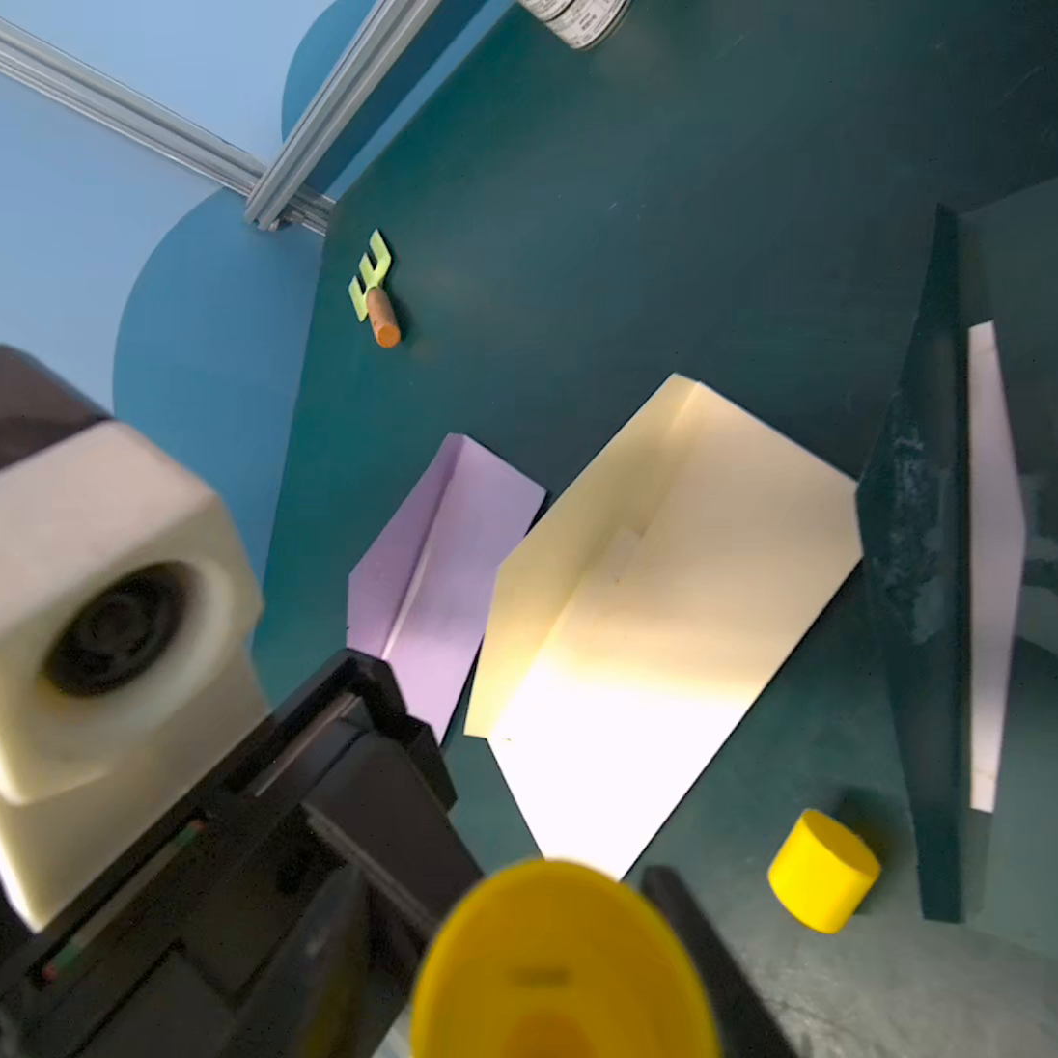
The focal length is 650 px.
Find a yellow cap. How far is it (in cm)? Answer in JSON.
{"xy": [822, 875], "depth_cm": 21.0}
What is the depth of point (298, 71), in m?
0.68
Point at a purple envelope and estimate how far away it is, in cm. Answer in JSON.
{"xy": [423, 576], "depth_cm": 48.1}
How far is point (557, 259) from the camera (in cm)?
42.3
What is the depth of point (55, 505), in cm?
7.0
